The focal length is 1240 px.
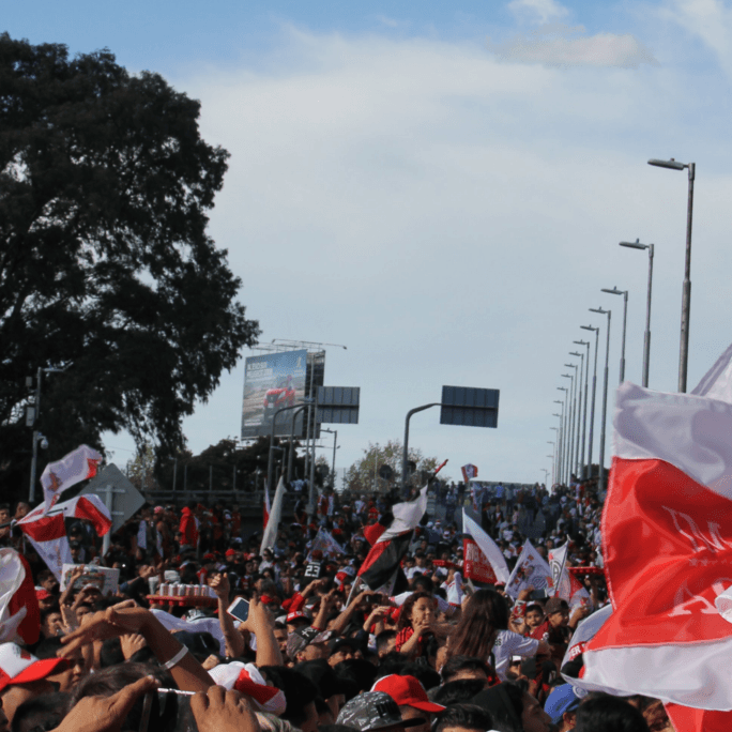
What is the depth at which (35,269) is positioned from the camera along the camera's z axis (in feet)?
116

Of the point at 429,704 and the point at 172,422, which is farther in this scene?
the point at 172,422

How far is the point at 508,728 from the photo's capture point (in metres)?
5.31

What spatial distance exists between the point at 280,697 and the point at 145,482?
73492 mm

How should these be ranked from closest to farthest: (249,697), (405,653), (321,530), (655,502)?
(249,697)
(655,502)
(405,653)
(321,530)

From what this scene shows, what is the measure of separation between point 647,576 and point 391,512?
27.7ft

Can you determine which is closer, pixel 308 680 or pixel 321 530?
pixel 308 680

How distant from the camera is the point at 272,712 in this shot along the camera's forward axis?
408 cm

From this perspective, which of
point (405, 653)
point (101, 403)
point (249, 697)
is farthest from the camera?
point (101, 403)

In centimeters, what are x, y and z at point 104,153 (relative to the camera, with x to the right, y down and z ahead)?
(-764, -621, 3605)

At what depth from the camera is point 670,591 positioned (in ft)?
14.8

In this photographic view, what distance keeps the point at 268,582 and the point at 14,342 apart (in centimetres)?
2592

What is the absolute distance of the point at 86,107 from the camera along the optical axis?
36243 millimetres

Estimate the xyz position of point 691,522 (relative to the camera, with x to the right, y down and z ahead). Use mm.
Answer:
(1232, 593, 4693)

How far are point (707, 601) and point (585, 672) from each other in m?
0.54

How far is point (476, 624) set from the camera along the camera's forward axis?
724 cm

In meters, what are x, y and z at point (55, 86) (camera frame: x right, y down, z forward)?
(-9.29, -8.36, 36.86)

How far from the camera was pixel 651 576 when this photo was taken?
458 cm

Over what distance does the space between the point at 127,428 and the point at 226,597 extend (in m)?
29.1

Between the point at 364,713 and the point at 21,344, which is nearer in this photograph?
the point at 364,713

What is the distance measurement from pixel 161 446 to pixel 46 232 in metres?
7.00

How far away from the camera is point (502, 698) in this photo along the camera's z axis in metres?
5.57

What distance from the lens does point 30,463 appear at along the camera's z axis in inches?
1436
